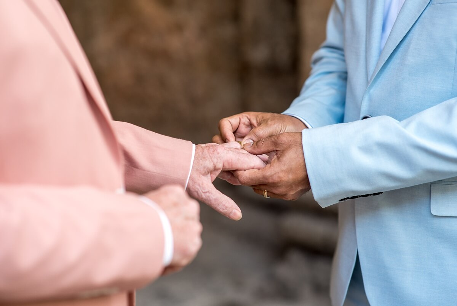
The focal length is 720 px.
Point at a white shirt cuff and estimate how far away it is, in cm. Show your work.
Pixel: (166, 230)
Opposite edges: (149, 198), (172, 258)
Size in pixels = √((172 − 149)² + (258 − 198)²) = 64 px
Actual size ≈ 9.0 cm
Distance = focal length × actual size / size in pixels = 720 × 9.0 / 64 = 101.2 cm
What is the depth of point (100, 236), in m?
0.941
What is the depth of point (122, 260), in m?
0.950
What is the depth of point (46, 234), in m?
0.914
